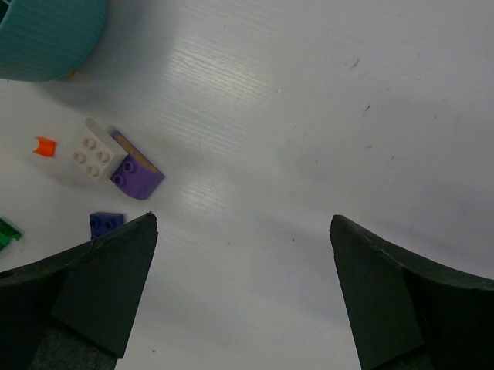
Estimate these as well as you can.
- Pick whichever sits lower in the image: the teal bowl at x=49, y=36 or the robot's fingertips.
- The robot's fingertips.
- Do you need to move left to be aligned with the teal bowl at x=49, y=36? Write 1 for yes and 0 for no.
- 1
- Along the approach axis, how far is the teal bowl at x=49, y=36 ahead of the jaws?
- Approximately 13.4 cm.
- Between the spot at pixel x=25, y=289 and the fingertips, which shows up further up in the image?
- The fingertips.
